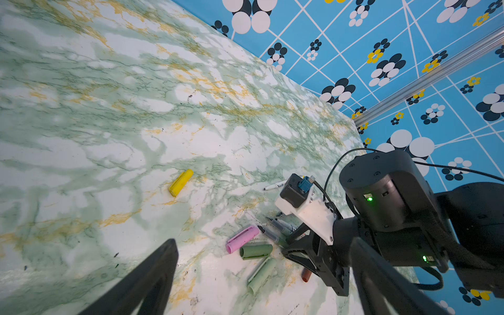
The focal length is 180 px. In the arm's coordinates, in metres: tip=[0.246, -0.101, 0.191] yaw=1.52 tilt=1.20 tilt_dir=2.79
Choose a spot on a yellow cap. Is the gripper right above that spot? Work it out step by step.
Yellow cap: at (180, 182)
Spot straight below the gripper: (169, 267)
Gap right in the picture ≈ -0.015 m (measured in the arm's xy plane; from this camera angle, the point appears right of the landing spot)
Gap up in the picture ≈ 0.093 m
Picture right, in the arm's axes = (cos(yaw), sin(yaw)) = (cos(1.52), sin(1.52)) = (0.051, 0.999)
Picture up, in the arm's axes = (-sin(yaw), cos(yaw)) = (-0.999, 0.051)
Move = gap right × picture right + gap up × picture up = -0.015 × (0.051, 0.999) + 0.093 × (-0.999, 0.051) = (-0.094, -0.010) m
Goal = tip + move = (0.246, -0.101) + (-0.094, -0.010) = (0.152, -0.111) m
Distance to move = √((-0.094)² + (-0.010)²) = 0.095 m
Lined up (within 0.02 m)? 0.095 ≥ 0.02, so no
